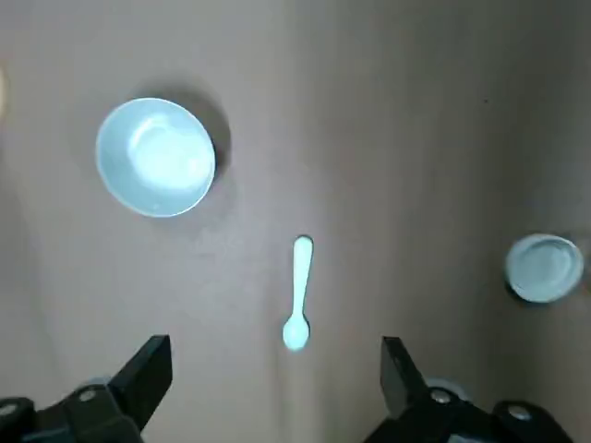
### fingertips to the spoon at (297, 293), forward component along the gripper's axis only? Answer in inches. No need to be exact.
11 in

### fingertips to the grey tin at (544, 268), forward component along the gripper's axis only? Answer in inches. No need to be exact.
11 in

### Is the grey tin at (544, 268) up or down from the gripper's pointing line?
down

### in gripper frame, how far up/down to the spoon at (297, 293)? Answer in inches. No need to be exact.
down: 3 in

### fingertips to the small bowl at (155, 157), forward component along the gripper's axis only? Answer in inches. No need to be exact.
10 in

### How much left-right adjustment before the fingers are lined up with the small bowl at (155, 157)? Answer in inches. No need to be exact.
left: 6 in

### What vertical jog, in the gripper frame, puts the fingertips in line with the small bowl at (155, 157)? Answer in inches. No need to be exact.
up: 4 in

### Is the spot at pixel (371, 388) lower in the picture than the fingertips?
yes

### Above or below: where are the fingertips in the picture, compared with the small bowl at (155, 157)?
below

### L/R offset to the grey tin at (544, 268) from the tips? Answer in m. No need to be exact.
right: 0.31 m

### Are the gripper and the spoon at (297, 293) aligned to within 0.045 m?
no

